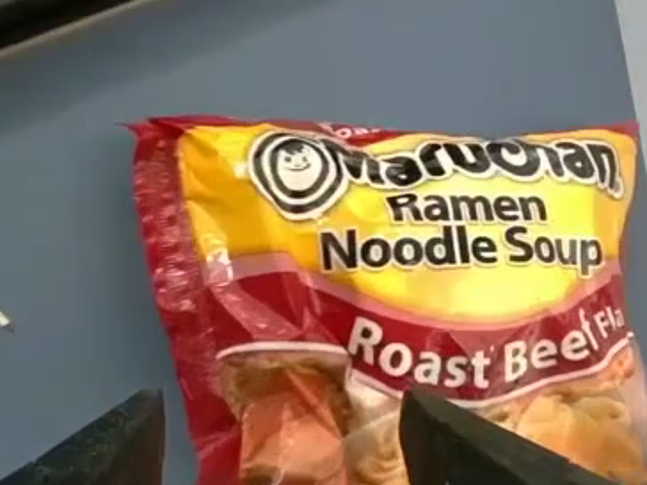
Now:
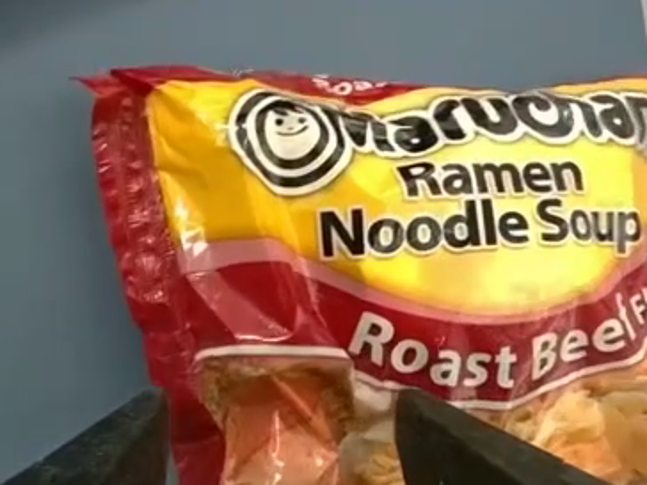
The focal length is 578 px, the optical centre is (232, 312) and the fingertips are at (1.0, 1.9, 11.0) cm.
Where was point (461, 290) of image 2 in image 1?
[441, 301]
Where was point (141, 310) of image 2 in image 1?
[170, 317]
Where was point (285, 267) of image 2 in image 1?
[293, 277]
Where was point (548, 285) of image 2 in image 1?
[516, 299]
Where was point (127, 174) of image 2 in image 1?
[160, 203]
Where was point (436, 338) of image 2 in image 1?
[419, 342]
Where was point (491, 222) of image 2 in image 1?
[465, 245]
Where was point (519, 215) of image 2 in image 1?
[489, 240]
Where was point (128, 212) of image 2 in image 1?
[161, 234]
